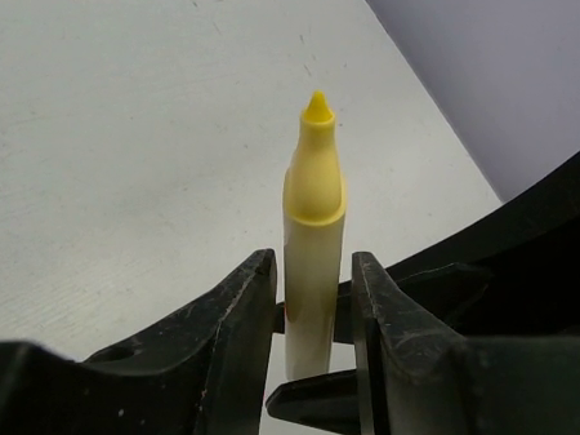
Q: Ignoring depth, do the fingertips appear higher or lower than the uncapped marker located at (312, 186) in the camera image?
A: Lower.
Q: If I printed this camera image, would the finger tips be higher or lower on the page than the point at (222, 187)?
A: Lower.
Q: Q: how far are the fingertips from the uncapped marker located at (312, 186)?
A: Approx. 4.7 centimeters.
